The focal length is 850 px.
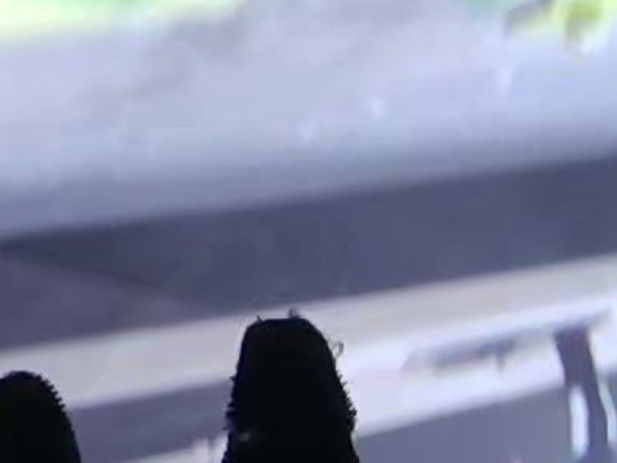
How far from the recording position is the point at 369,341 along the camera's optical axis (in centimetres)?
69.2

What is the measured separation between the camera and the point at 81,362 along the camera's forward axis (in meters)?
0.524

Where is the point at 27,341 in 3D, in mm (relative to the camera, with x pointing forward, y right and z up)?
(500, -170, -68)

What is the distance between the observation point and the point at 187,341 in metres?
0.580

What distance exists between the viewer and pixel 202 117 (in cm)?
33.5

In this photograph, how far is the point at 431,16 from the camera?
28.1 cm

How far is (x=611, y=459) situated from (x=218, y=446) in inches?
16.64

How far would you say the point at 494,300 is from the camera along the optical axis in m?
0.794

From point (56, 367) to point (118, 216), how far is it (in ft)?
0.343

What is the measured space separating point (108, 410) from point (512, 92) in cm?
29.4

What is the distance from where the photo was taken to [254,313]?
0.621 m

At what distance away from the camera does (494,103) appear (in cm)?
46.5

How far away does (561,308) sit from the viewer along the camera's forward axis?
85.2cm

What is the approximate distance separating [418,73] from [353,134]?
103 mm

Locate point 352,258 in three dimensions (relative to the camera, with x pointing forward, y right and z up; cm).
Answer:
(69.0, 2.8, -2.1)

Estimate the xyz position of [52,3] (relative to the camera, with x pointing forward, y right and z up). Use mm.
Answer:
(182, -56, 51)

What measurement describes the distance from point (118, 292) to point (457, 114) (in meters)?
0.229
